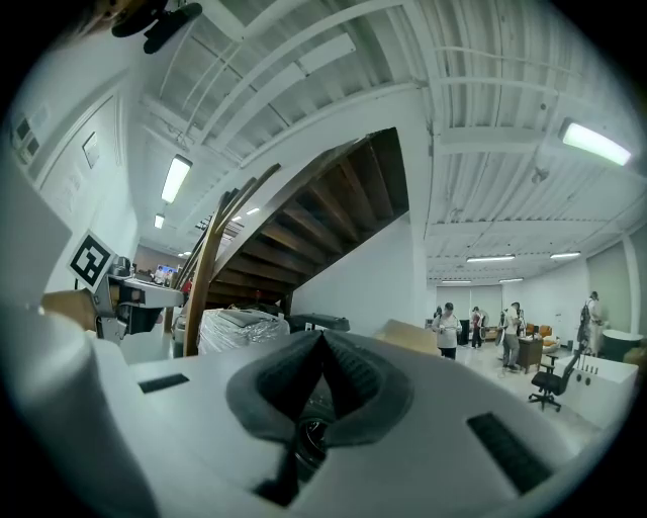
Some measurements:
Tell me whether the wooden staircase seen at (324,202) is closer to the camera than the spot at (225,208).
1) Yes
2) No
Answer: 1) Yes
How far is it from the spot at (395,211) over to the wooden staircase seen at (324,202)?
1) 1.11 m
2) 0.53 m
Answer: 1) 1.11 m
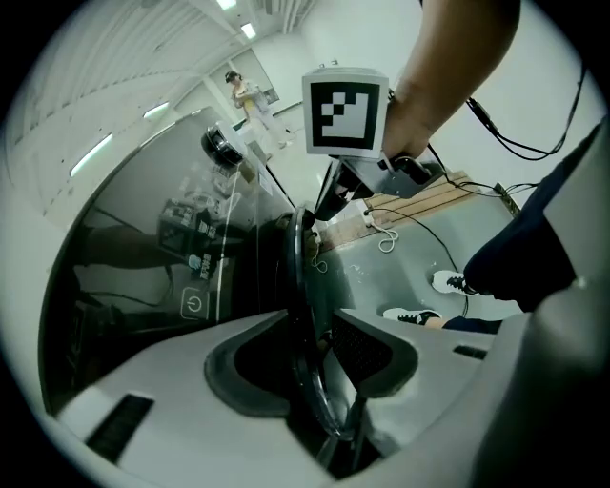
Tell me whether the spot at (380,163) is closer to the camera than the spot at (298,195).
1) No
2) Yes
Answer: 2) Yes
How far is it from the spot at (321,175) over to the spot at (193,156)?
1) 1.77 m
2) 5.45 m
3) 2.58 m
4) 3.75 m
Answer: 1) 1.77 m
